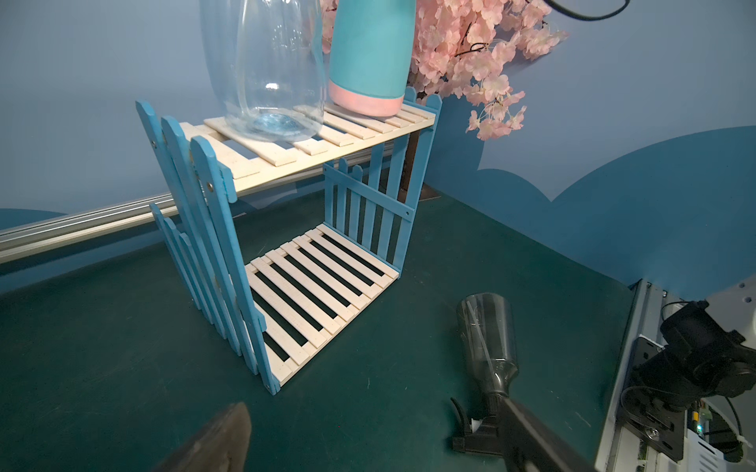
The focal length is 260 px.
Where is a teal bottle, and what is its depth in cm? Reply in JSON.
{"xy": [374, 26], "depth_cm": 22.6}
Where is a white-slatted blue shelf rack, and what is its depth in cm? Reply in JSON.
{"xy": [316, 281], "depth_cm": 45.2}
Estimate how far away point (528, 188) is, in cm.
66.9
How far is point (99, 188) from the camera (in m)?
0.422
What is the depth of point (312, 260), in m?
0.486
